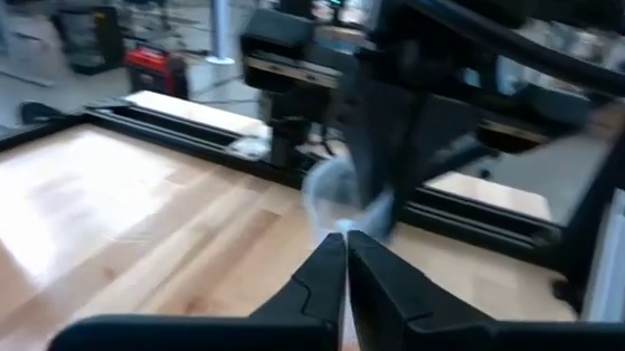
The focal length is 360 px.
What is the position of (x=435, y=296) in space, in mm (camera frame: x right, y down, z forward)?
(22, 22, 65)

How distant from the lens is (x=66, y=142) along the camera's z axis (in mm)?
542

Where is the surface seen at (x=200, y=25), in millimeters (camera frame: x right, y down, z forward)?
(-1431, -1921, 4646)

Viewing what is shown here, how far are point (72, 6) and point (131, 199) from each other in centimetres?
356.0

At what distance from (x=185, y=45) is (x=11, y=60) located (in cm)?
160.1

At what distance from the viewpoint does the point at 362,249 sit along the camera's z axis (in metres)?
0.089

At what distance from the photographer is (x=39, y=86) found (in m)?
2.863

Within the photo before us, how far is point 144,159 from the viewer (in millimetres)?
522

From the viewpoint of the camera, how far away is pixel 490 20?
14.4cm

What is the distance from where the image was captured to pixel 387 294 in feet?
0.219

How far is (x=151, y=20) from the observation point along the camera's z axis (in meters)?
4.064

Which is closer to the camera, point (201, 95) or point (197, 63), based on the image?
point (201, 95)

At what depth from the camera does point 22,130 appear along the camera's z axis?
1.738ft

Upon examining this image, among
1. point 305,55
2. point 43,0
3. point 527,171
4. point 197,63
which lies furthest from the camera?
point 197,63

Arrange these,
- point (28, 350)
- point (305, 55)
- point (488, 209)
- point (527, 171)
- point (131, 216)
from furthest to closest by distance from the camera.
1. point (527, 171)
2. point (488, 209)
3. point (131, 216)
4. point (28, 350)
5. point (305, 55)

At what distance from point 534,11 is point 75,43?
3.910 m

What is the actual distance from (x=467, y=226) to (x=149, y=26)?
4484 millimetres

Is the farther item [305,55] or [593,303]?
[593,303]

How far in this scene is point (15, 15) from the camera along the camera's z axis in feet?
9.633

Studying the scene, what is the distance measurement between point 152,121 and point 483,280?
0.548 m

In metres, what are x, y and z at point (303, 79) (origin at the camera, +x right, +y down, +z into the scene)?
(-0.005, -0.053, 0.204)

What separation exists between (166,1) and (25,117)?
428.1cm

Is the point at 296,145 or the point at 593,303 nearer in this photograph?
the point at 593,303
